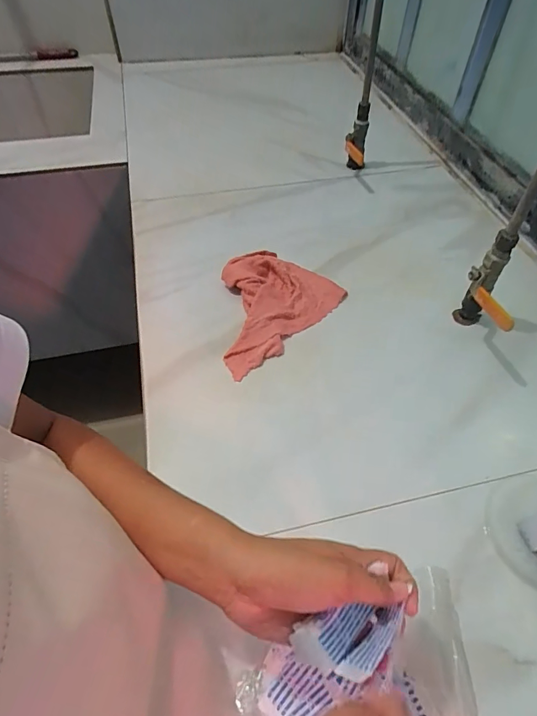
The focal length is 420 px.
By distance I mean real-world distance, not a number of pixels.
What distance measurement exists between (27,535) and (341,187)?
77.3 cm

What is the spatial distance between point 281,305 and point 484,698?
448 millimetres

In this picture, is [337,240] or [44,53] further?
[44,53]

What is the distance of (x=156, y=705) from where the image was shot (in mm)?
259

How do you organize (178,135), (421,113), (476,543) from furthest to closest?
(178,135) → (421,113) → (476,543)

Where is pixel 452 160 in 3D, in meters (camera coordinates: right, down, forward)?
(0.391, -0.420, 0.897)

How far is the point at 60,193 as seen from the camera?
2.883 ft

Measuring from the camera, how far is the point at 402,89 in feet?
3.393

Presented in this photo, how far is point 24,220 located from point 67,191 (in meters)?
0.139

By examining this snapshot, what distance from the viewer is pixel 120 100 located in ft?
3.744

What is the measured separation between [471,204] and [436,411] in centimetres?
48.8

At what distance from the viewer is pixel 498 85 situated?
0.926 metres

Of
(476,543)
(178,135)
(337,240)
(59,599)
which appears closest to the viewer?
(59,599)

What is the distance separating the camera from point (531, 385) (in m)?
0.517

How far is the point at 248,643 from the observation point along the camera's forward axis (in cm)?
34.0

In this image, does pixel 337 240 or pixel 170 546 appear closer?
pixel 170 546

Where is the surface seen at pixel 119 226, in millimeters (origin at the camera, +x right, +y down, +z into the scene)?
(-318, -280, 906)

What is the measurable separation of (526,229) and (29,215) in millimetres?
974

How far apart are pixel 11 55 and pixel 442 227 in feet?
4.099

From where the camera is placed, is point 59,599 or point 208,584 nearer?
point 59,599

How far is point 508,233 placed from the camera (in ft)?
1.614

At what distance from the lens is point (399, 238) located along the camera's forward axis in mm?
723

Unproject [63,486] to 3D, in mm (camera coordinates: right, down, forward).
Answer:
(-117, 73, 243)
